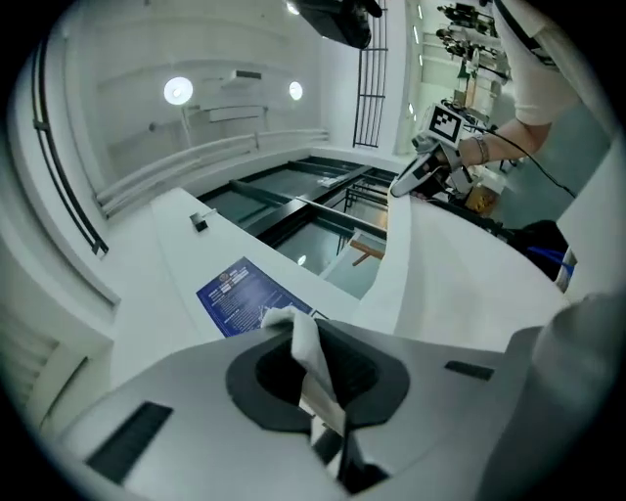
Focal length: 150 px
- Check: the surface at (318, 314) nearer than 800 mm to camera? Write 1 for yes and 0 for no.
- 1
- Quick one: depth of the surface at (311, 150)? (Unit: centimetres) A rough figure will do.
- 416 cm
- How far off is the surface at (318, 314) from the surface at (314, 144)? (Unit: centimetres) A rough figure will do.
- 552 cm
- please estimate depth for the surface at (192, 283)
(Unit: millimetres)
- 615 mm
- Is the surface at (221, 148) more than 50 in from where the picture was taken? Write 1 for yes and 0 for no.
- 1
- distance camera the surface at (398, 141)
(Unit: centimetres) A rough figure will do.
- 379 cm
